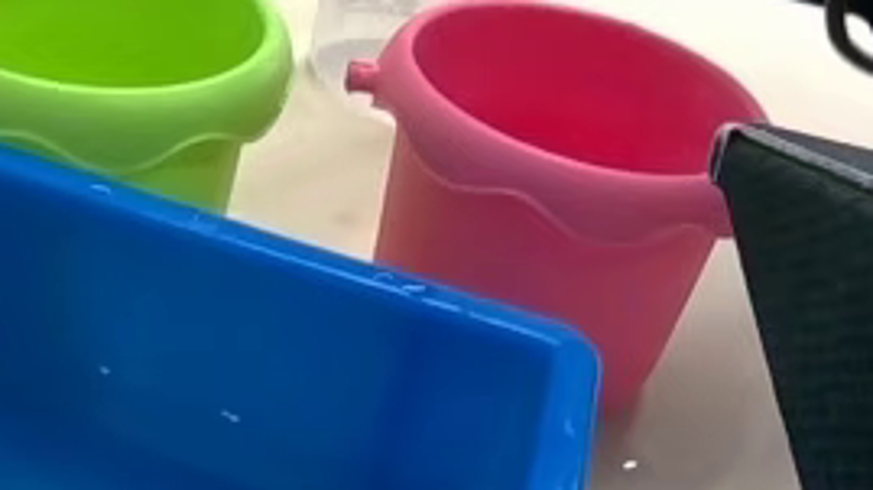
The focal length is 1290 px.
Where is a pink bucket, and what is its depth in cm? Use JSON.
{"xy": [550, 189], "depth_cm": 32.9}
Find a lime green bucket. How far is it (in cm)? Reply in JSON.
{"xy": [118, 56], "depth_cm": 44.1}
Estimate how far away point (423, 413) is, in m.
0.30
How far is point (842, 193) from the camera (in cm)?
7.9
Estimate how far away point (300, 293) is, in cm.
30.5
